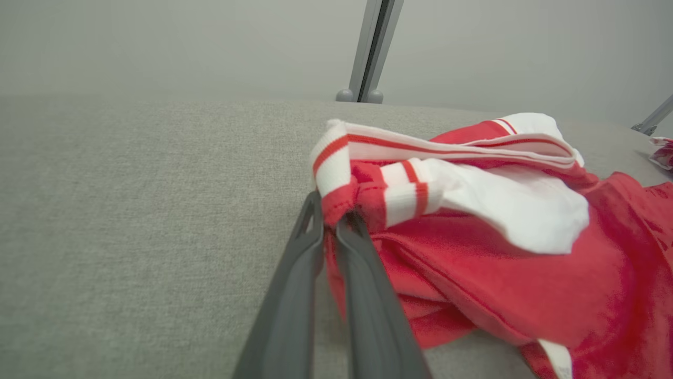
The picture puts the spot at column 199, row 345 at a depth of 10.8 cm.
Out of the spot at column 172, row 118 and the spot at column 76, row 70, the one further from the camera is the spot at column 76, row 70.
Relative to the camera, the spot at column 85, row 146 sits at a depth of 17.9 cm.
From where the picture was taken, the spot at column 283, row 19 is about 45.5 cm away.
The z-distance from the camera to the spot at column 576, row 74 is 64.1 cm.
